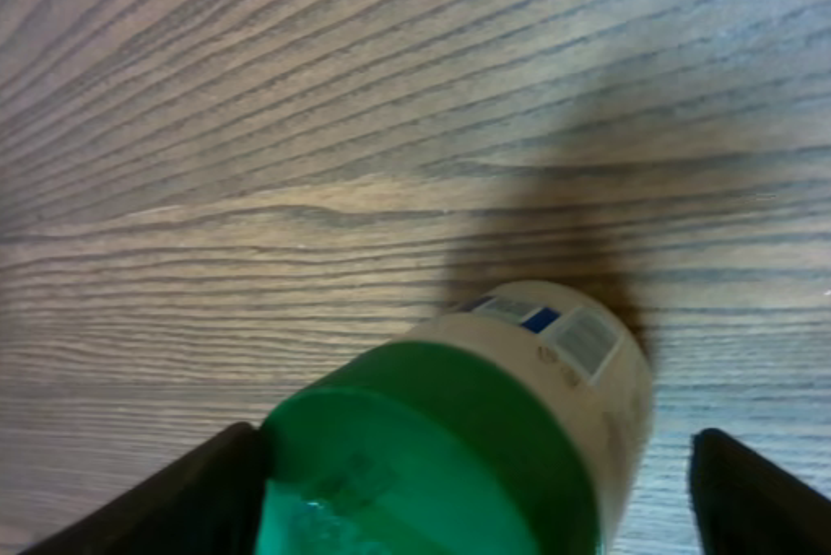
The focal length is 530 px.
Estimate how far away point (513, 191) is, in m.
0.158
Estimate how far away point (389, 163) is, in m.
0.169
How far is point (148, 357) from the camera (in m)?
0.227
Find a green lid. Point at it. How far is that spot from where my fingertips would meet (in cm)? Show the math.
Where the fingertips would meet: at (490, 453), depth: about 9.5 cm
Green lid: at (428, 466), depth: about 7.8 cm
Ahead = object depth - fingertip depth = 7.8 - 9.5 = -1.7 cm
Right of the fingertips: about -0.9 cm
Down from the fingertips: about -0.4 cm
Total distance = sqrt(ahead^2 + right^2 + down^2) = sqrt((-1.7)^2 + (-0.9)^2 + (-0.4)^2) = 2.0 cm
